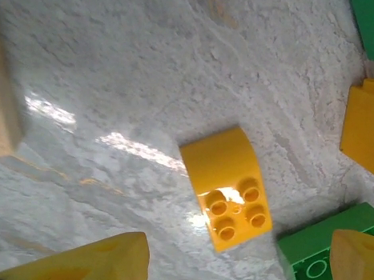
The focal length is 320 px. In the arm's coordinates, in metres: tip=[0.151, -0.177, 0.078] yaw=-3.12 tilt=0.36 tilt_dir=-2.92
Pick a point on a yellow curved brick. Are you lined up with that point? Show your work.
Yellow curved brick: pixel (228, 187)
Where the gripper would land: (196, 168)
Gap right in the image ≈ 0.013 m
Gap up in the image ≈ -0.010 m
Image right, in the arm's axes = (cos(yaw), sin(yaw)) = (cos(-3.12), sin(-3.12)) = (-1.000, -0.022)
Image up, in the arm's axes = (-sin(yaw), cos(yaw)) = (0.022, -1.000)
Move = gap right × image right + gap up × image up = 0.013 × (-1.000, -0.022) + (-0.010) × (0.022, -1.000) = (-0.013, 0.010) m
New position = tip + move = (0.151, -0.177) + (-0.013, 0.010) = (0.138, -0.167) m
Length of the move = √((-0.013)² + 0.010²) = 0.016 m
Lined up (within 0.02 m)? 0.016 < 0.02, so yes
